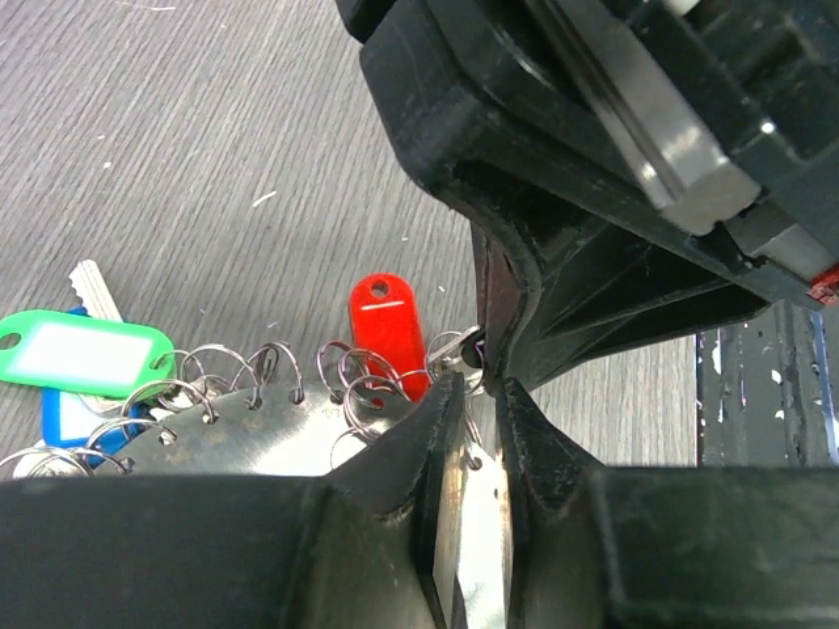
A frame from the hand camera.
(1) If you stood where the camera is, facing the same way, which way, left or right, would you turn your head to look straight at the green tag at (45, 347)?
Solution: left
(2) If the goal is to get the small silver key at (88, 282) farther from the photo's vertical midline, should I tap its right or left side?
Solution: right
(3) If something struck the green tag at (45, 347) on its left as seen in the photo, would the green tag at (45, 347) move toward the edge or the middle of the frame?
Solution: the middle
